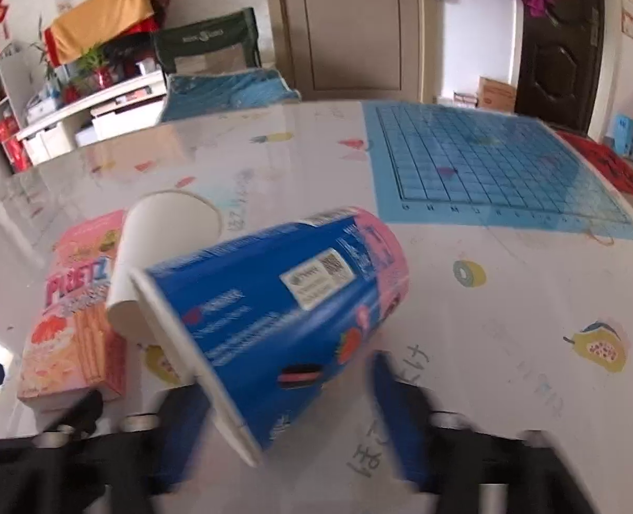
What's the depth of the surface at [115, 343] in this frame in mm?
Its depth is about 169 mm.
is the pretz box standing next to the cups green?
no, the pretz box is pink.
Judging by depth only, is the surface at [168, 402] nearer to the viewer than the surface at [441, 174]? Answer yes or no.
yes
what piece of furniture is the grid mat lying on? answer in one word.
table
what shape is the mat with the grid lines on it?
it's a flat rectangle.
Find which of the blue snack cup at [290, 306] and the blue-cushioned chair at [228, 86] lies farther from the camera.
The blue-cushioned chair is further away.
